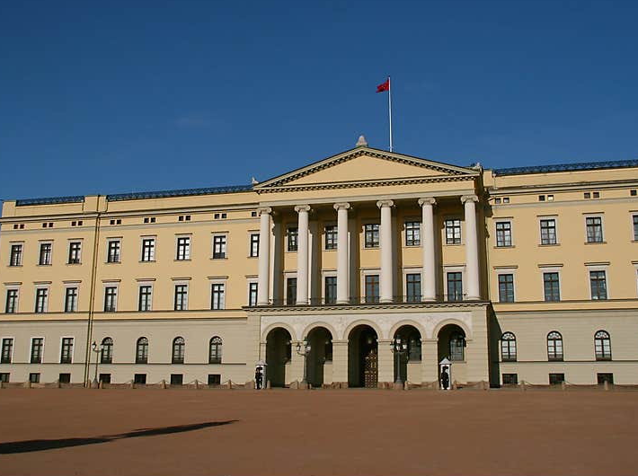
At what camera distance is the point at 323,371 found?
48.2 m

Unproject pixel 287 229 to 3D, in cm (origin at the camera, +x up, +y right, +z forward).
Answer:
(62, -234, 5137)

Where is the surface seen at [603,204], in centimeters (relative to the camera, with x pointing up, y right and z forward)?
(221, 1867, 4681)

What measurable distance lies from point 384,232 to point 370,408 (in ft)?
75.4

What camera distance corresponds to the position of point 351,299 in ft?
158

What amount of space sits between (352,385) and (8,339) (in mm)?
28799

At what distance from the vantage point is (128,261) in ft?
180

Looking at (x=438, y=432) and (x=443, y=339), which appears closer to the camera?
(x=438, y=432)

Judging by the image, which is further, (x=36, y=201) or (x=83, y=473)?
(x=36, y=201)

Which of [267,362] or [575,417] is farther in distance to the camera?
[267,362]

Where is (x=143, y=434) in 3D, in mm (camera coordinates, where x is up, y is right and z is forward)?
(-4690, -4196, 16605)

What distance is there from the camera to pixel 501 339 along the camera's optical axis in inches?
1827

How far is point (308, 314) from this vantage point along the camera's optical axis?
46605 mm

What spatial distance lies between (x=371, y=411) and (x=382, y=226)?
981 inches

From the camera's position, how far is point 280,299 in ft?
163

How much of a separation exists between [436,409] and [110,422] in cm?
1108

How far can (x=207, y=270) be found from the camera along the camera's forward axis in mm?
52888

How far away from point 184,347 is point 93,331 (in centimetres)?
784

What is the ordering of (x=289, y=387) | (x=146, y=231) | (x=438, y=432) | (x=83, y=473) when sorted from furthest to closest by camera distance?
1. (x=146, y=231)
2. (x=289, y=387)
3. (x=438, y=432)
4. (x=83, y=473)

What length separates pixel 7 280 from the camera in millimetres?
57016

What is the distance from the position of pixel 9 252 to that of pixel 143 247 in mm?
12133

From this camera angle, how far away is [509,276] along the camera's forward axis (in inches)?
1876

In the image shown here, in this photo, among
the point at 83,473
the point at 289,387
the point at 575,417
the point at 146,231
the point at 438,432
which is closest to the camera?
the point at 83,473
